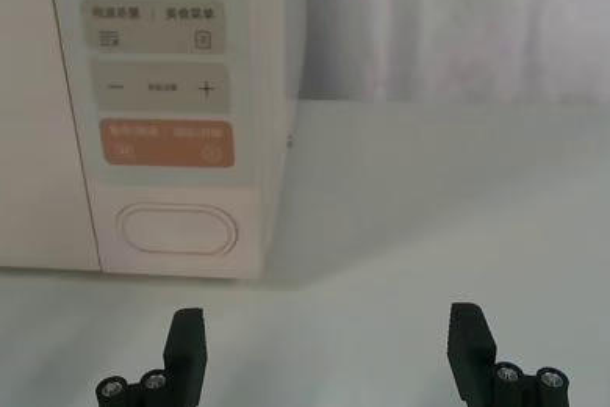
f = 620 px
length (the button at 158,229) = 57mm
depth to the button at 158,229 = 292mm
